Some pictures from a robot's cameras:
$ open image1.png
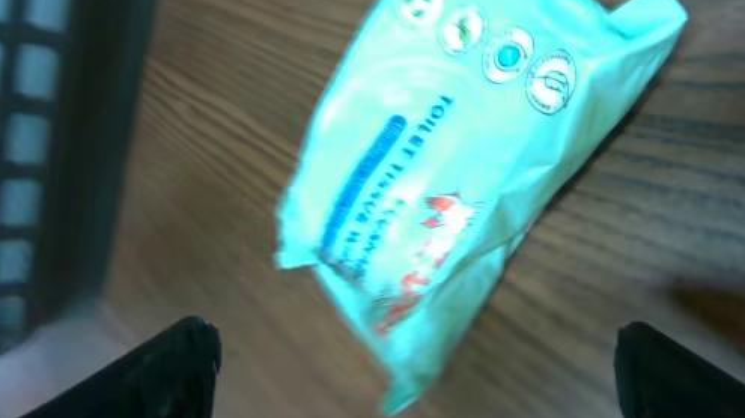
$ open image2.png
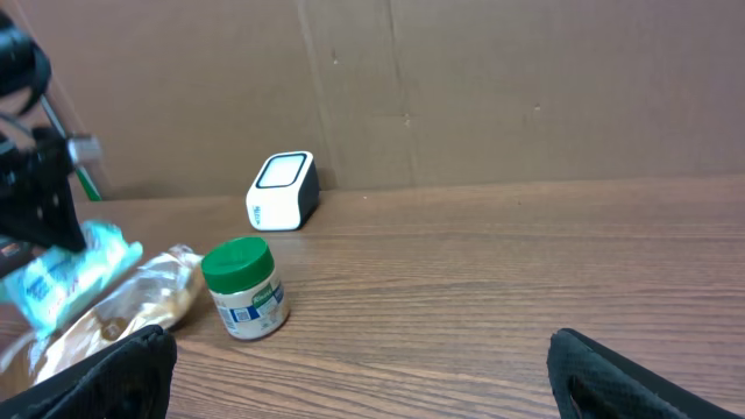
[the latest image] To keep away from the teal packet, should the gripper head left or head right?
right
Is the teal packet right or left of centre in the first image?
right
